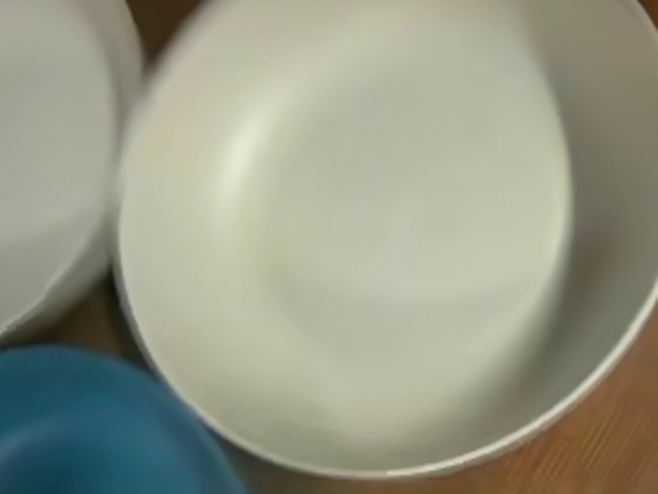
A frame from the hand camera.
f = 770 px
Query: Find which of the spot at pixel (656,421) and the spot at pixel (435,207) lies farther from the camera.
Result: the spot at pixel (435,207)
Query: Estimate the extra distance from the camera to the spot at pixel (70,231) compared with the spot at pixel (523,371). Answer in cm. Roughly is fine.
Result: approximately 9 centimetres
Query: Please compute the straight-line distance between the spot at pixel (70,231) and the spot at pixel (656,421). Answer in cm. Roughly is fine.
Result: approximately 27 centimetres
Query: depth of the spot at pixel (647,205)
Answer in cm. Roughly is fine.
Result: approximately 26 centimetres
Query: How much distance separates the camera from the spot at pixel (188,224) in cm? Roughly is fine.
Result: approximately 31 centimetres
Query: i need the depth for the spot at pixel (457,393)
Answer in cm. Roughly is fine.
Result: approximately 28 centimetres
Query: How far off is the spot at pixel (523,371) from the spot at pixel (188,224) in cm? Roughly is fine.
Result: approximately 14 centimetres
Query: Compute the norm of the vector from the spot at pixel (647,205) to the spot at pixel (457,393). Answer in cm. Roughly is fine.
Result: approximately 10 centimetres
